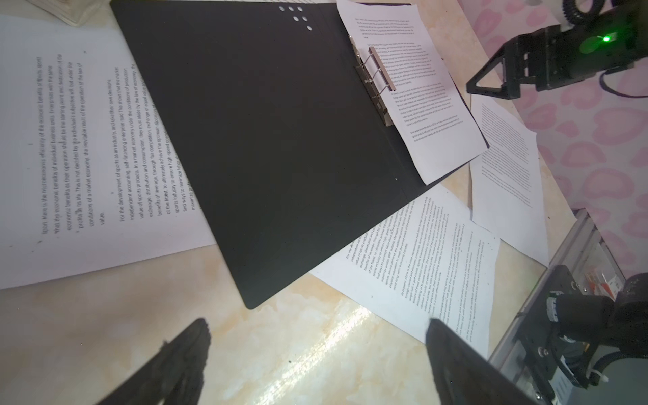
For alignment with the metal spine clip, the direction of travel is right.
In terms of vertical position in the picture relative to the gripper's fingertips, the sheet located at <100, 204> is further up.
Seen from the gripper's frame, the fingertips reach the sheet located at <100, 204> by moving 6.7 inches to the left, 0.2 inches up and 4.0 inches forward.
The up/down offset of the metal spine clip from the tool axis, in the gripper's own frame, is 4.1 inches up.
